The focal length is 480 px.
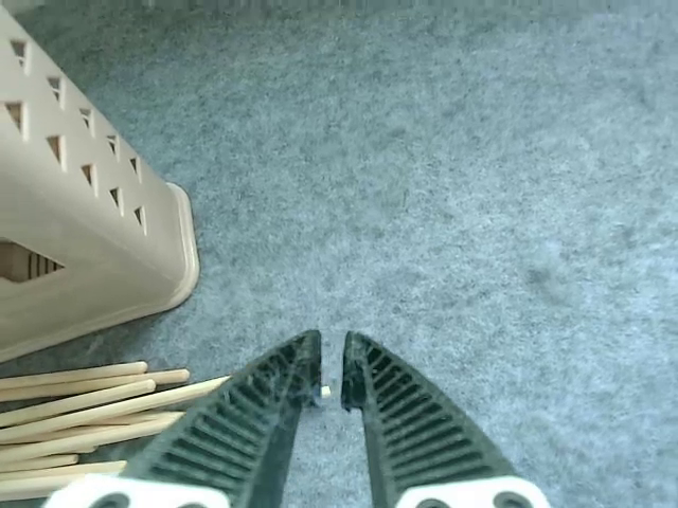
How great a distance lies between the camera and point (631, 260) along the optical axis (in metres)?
0.202

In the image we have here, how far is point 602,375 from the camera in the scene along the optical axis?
0.601 feet

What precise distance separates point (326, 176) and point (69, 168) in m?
0.121

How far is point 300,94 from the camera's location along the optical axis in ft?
0.900

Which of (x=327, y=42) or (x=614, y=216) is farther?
(x=327, y=42)

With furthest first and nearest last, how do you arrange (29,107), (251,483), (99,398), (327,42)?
(327,42)
(99,398)
(29,107)
(251,483)

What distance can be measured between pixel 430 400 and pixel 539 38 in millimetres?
236

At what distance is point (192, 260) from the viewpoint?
0.764 feet

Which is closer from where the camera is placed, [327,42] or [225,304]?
[225,304]

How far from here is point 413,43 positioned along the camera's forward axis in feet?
0.906

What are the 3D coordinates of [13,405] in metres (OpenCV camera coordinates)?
(-0.160, 0.072, 0.226)

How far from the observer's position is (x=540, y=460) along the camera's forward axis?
175mm

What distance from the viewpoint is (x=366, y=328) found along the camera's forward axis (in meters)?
0.210

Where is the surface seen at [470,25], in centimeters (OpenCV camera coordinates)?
(6.8, -13.1, 27.4)

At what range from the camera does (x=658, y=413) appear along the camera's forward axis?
0.570 feet

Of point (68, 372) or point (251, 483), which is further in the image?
point (68, 372)

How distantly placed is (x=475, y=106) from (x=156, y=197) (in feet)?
0.545

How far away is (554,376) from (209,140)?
0.213 m

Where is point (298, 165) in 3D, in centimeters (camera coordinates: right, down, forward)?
(-2.8, -4.7, 25.4)

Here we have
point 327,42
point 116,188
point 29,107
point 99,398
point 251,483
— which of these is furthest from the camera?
point 327,42

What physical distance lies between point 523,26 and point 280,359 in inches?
9.57

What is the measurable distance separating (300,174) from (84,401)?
0.480 feet

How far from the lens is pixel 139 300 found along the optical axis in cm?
22.0
